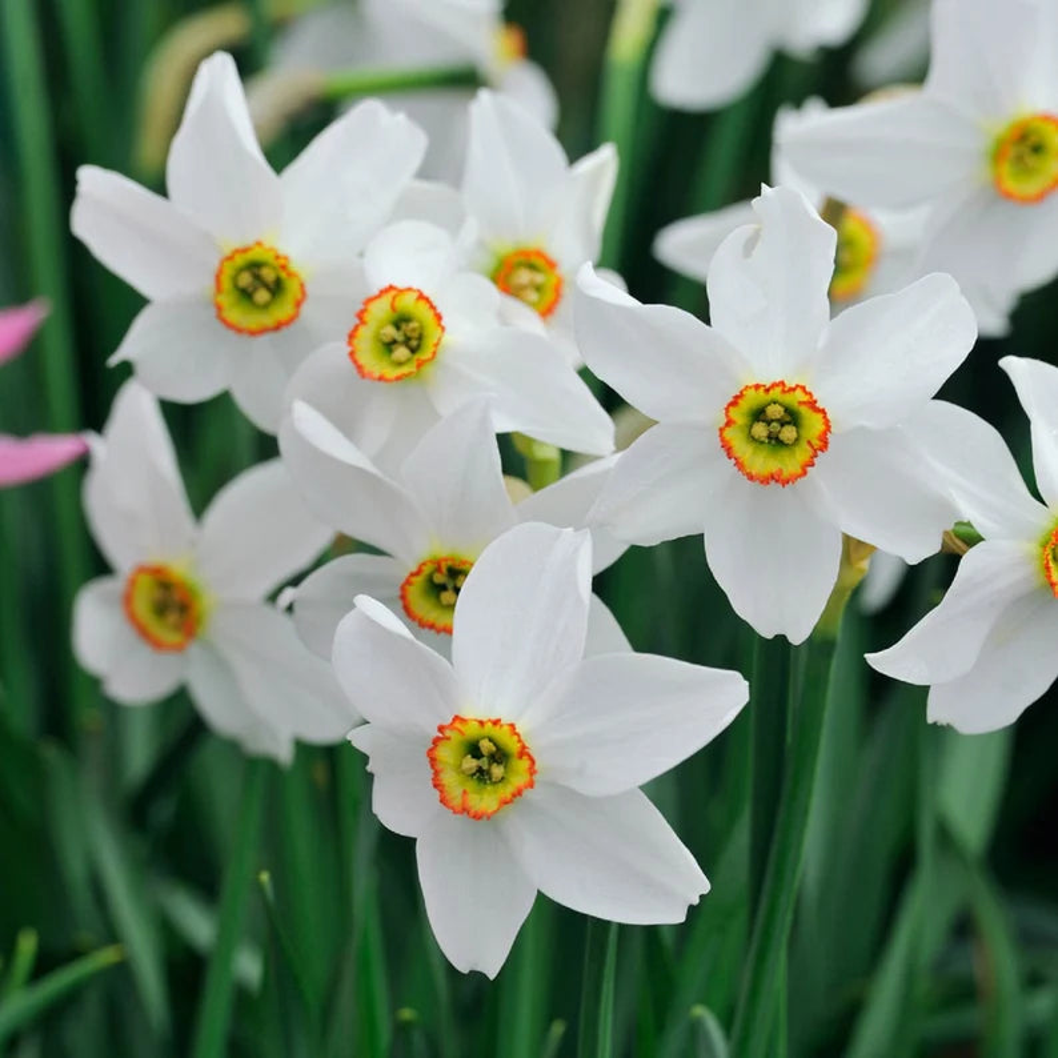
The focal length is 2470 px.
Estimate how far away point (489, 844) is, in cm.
32.6
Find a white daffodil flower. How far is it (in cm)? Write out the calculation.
Location: (776, 416)
Endpoints: (764, 192), (792, 640)
Size in the image = √((792 − 764)² + (640 − 192)²) = 449 px
Real size ≈ 5.8 cm
Distance = focal length × real size ÷ size in the image = 2470 × 5.8 ÷ 449 = 31.9 cm
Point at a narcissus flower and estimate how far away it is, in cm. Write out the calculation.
Location: (527, 752)
Endpoints: (467, 580), (598, 916)
Size in the image = √((598 − 467)² + (916 − 580)²) = 361 px
Real size ≈ 4.7 cm
Distance = focal length × real size ÷ size in the image = 2470 × 4.7 ÷ 361 = 32.2 cm
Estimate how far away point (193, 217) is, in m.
0.359
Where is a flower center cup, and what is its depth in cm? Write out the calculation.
Location: (774, 432)
Endpoints: (720, 435), (829, 429)
Size in the image = √((829 − 720)² + (435 − 429)²) = 109 px
Real size ≈ 1.4 cm
Distance = focal length × real size ÷ size in the image = 2470 × 1.4 ÷ 109 = 31.7 cm
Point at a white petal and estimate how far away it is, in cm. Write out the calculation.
Location: (628, 718)
Endpoints: (532, 748), (748, 686)
Size in the image = √((748 − 532)² + (748 − 686)²) = 225 px
Real size ≈ 2.9 cm
Distance = focal length × real size ÷ size in the image = 2470 × 2.9 ÷ 225 = 31.8 cm
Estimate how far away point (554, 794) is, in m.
0.323
